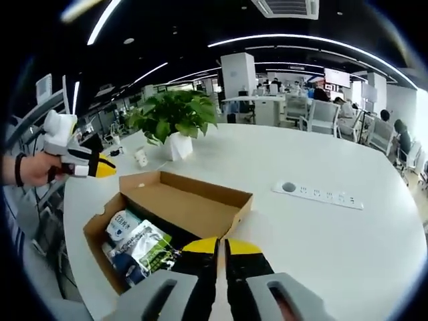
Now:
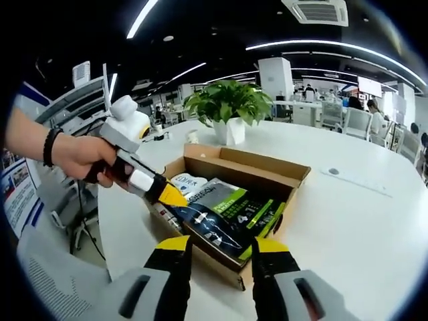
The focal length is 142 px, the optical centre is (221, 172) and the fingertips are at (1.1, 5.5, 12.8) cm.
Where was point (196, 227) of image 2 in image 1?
[127, 280]
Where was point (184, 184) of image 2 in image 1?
[120, 227]
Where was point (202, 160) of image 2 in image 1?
[139, 194]
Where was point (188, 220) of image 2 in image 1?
[122, 271]
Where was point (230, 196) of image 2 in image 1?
[155, 246]
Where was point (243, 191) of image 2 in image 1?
[168, 238]
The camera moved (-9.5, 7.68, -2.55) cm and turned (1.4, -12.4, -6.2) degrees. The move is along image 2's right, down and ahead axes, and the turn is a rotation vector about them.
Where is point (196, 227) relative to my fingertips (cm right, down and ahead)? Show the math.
Same point in image 1: (127, 280)
Lens distortion: too large to triangulate
Estimated depth ≈ 18.3 cm
Right of the camera ≈ -3.5 cm
Down from the camera ≈ 7.7 cm
Offset = (right, down, depth) - fingertips = (-3.5, 7.7, 18.3) - (1.1, 5.5, 12.8) = (-4.6, 2.2, 5.5) cm
Between the fingers? no
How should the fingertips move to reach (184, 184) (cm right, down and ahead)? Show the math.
Same point in image 1: (120, 227)
Lens distortion: too large to triangulate
Estimated depth ≈ 29.4 cm
Right of the camera ≈ -7.8 cm
Down from the camera ≈ 2.7 cm
Offset = (right, down, depth) - fingertips = (-7.8, 2.7, 29.4) - (1.1, 5.5, 12.8) = (-8.9, -2.8, 16.6) cm
Between the fingers? no
